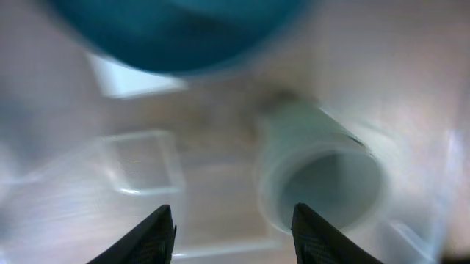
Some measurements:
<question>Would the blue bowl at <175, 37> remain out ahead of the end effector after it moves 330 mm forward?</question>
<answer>no</answer>
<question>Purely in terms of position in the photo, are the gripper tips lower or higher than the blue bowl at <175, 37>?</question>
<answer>lower</answer>
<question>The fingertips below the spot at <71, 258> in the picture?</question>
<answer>no</answer>
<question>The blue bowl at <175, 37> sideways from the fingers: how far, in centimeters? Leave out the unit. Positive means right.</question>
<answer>-4.8</answer>
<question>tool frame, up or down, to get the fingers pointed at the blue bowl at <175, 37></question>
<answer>up</answer>
